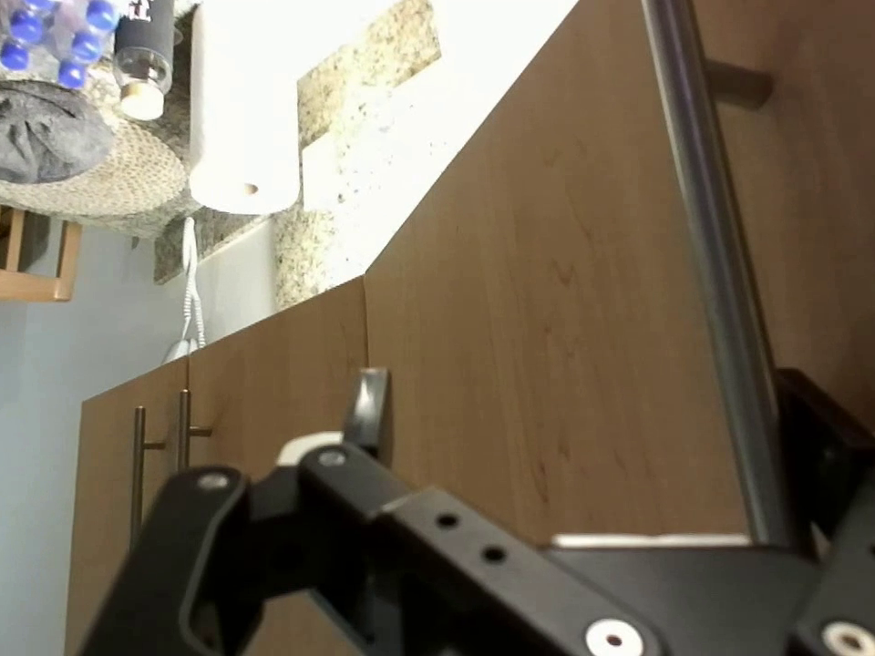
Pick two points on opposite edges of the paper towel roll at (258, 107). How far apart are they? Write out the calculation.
Real size ~ 15.1 cm
Edge pixels: (191, 107), (296, 107)
Apparent size = 296 - 191 = 105 px
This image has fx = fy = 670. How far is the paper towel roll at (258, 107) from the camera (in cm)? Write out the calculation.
Distance = focal length * real size / apparent size = 670 * 15.1 / 105 = 96.4 cm
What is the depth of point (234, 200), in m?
1.02
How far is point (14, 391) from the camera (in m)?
2.09
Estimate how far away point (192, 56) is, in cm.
101.0
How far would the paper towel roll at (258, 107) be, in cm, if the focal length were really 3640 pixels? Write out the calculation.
Distance = focal length * real size / apparent size = 3640 * 15.1 / 105 = 523.5 cm
